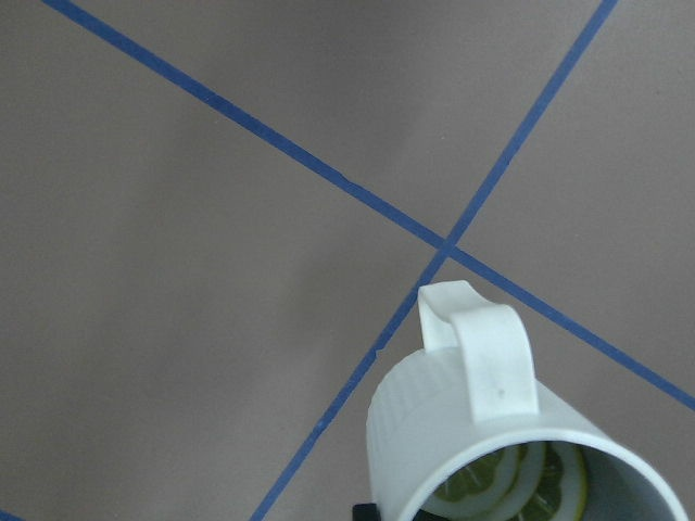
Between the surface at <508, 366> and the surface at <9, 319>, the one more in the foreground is the surface at <508, 366>.
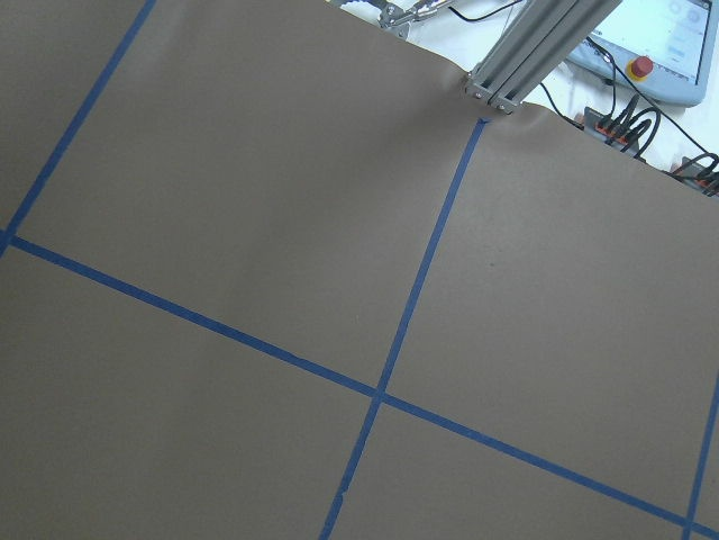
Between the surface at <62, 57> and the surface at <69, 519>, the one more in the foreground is the surface at <69, 519>.
